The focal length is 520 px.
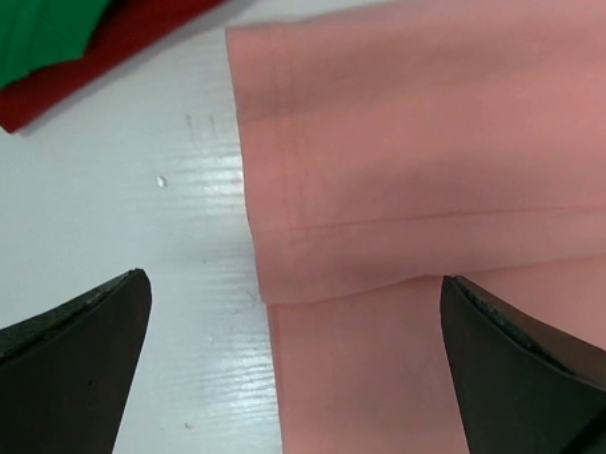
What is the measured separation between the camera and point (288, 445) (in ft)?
0.80

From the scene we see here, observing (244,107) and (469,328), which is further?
(244,107)

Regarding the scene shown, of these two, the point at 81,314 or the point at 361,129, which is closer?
the point at 81,314

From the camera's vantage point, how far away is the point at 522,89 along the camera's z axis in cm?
22.2

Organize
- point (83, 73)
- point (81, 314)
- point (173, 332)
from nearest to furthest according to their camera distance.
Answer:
point (81, 314) → point (83, 73) → point (173, 332)

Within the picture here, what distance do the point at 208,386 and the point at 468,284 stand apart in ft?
0.51

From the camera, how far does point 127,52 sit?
0.736ft

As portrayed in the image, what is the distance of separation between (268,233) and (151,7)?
0.351ft

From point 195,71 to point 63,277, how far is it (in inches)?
4.54

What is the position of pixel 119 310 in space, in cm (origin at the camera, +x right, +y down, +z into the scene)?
(-4.4, 2.0, 12.7)

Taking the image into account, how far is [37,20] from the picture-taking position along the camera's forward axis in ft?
0.62

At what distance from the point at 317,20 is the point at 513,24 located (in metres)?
0.09

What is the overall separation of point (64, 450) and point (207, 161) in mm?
157

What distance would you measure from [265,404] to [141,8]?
0.18 meters

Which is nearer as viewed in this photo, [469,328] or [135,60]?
[469,328]

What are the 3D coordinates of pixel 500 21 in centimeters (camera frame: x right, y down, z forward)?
(8.5, -8.9, 22.1)

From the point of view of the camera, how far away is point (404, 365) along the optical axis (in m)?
0.24

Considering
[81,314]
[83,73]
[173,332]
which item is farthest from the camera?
[173,332]

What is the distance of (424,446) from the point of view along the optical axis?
23.9cm

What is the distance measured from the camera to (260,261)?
0.785 feet

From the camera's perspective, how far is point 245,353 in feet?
0.80

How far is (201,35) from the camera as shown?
236 millimetres

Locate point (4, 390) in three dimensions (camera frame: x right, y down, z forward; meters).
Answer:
(-0.046, 0.025, 0.081)
